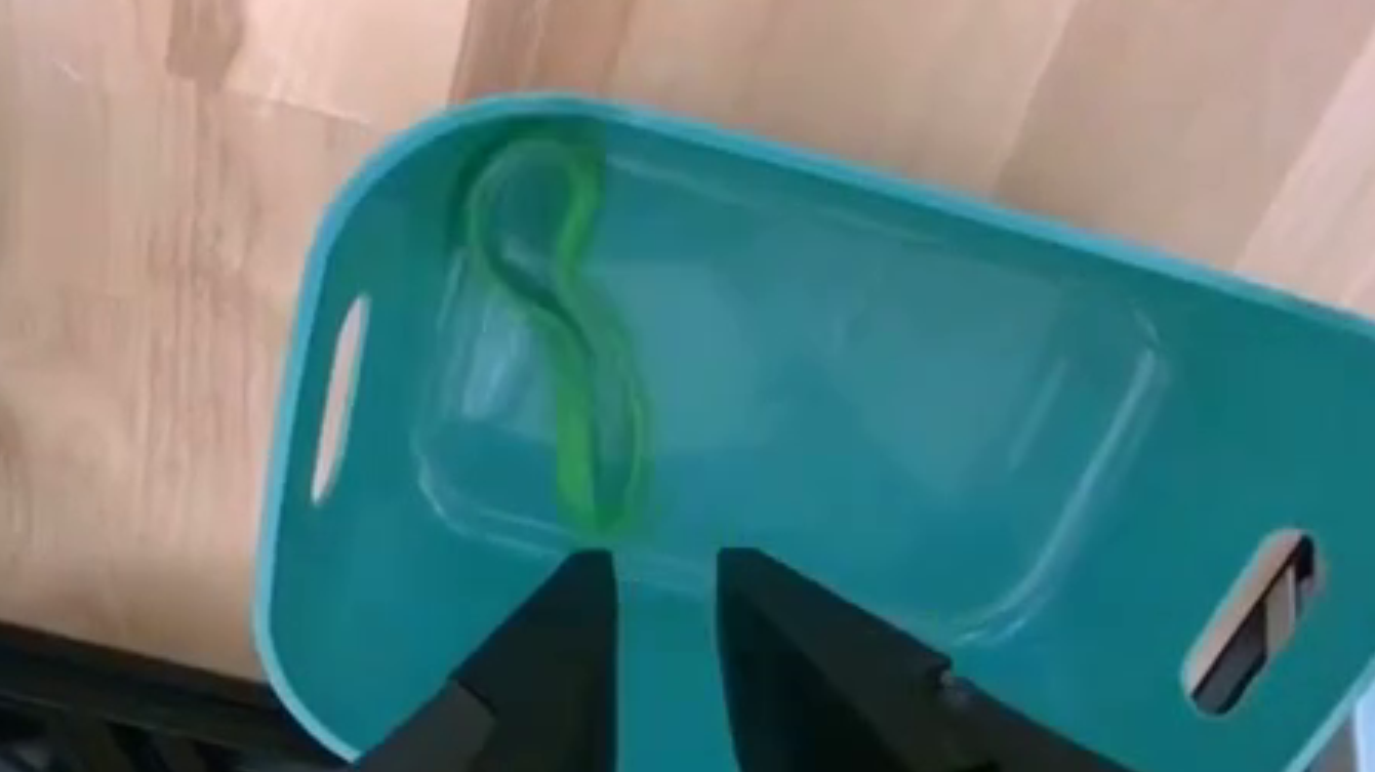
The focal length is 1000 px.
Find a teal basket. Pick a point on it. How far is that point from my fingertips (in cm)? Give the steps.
Where the fingertips would meet: pixel (657, 601), depth ~ 11.0 cm
Teal basket: pixel (841, 370), depth ~ 18.4 cm
Ahead = object depth - fingertip depth = 18.4 - 11.0 = 7.4 cm
Right of the fingertips ~ 4.1 cm
Down from the fingertips ~ -3.0 cm
Straight-line distance = sqrt(ahead**2 + right**2 + down**2) = sqrt(7.4**2 + 4.1**2 + (-3.0)**2) = 9.0 cm
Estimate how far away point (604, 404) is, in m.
0.189
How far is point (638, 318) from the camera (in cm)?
18.2
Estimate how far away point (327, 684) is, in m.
0.151
